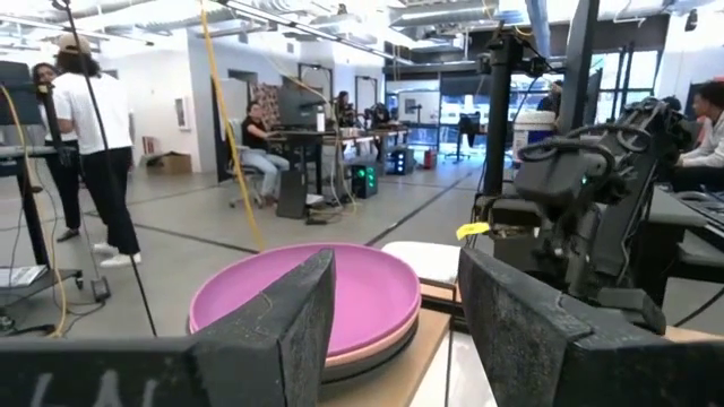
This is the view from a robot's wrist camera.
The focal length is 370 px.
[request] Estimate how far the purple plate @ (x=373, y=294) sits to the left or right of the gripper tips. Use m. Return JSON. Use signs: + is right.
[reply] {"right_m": -0.003}
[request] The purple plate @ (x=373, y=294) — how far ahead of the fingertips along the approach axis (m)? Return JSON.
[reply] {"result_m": 0.193}
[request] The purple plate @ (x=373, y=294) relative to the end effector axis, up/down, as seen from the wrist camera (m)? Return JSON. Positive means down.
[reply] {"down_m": 0.136}
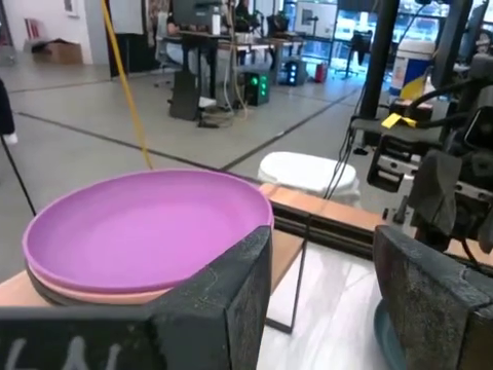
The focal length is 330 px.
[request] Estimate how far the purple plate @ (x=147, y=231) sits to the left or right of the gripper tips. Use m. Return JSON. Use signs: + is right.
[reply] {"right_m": -0.144}
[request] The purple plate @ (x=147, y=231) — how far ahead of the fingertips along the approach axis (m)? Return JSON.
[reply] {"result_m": 0.174}
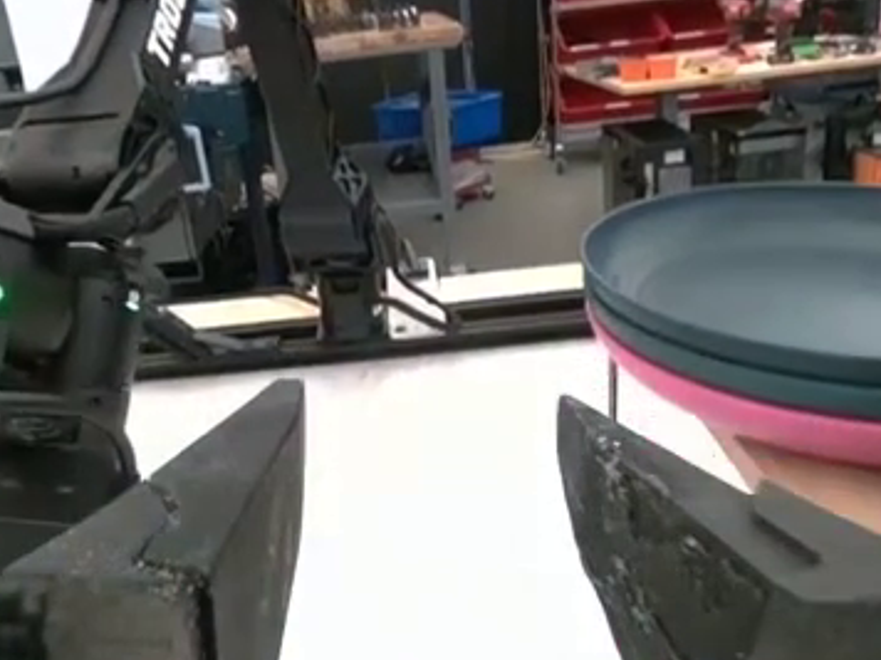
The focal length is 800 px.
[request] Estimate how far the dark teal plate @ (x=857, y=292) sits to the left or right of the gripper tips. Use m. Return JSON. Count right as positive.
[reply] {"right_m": 0.213}
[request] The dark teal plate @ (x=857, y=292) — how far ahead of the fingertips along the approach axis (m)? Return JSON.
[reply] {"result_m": 0.225}
